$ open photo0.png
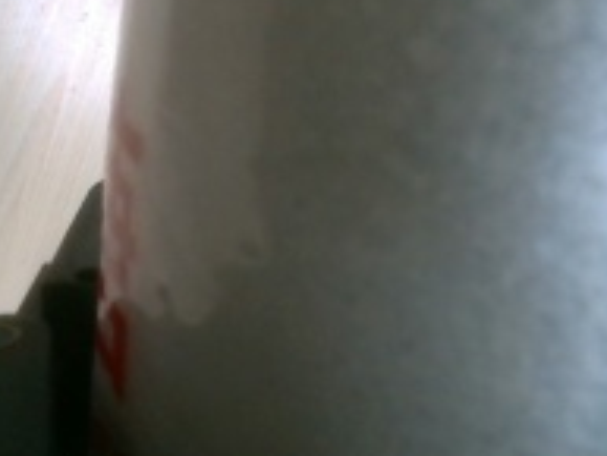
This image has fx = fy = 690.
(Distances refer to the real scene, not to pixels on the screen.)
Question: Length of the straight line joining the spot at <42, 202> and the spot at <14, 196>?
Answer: Roughly 0.9 inches

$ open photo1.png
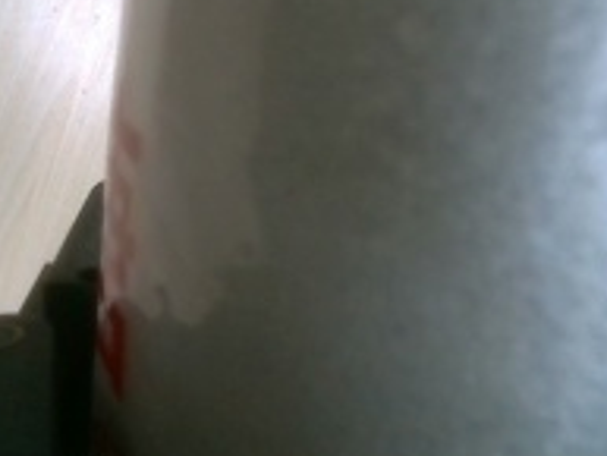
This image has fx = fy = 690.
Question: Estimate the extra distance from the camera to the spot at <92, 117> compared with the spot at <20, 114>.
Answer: Roughly 2.0 inches

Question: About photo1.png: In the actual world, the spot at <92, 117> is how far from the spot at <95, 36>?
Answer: Roughly 1.6 inches

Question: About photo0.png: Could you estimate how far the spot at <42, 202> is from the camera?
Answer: Roughly 11.6 inches

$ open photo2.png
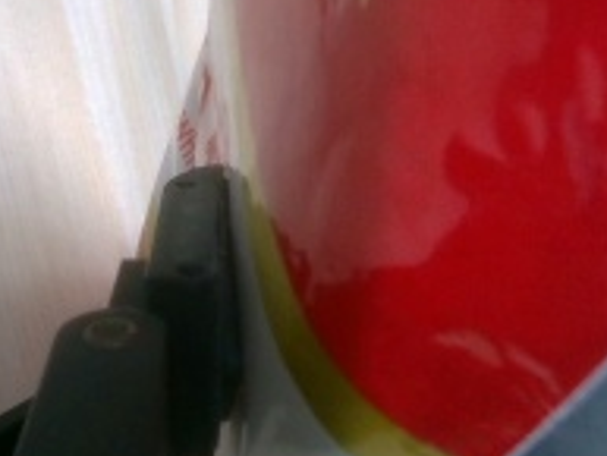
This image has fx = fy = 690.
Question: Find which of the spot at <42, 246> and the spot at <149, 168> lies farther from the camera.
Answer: The spot at <149, 168>

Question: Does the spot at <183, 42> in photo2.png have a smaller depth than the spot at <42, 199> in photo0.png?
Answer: Yes

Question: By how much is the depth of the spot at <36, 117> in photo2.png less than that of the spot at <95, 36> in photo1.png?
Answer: 3.3 inches

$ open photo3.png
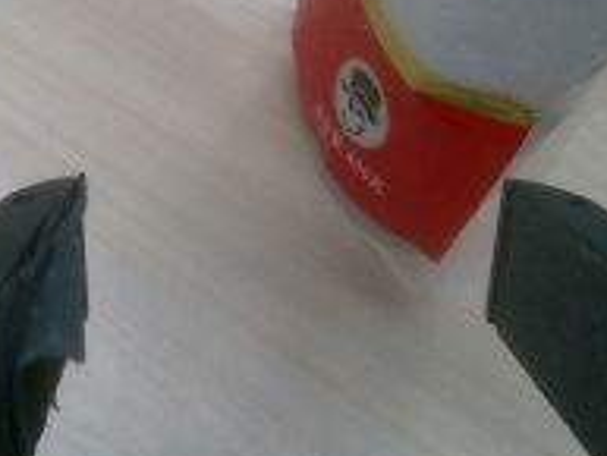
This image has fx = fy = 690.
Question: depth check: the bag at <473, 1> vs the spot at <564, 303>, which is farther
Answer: The bag at <473, 1>

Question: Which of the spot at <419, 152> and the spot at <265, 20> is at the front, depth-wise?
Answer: The spot at <419, 152>

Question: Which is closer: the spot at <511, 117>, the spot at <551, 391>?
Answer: The spot at <551, 391>

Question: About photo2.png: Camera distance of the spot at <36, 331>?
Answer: Roughly 6.9 inches

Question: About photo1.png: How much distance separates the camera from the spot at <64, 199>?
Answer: Roughly 11.9 inches

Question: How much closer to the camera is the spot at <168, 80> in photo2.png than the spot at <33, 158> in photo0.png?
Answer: 1.5 inches

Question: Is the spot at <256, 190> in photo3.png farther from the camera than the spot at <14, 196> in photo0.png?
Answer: No

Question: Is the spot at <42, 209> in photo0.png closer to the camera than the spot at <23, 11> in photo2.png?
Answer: No

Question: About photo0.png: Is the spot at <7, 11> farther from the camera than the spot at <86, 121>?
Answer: No

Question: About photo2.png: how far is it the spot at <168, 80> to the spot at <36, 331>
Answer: Roughly 4.1 inches

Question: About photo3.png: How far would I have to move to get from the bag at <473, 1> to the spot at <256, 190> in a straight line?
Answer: Roughly 3.2 inches

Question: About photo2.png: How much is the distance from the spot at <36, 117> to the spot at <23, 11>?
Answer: Roughly 1.4 inches

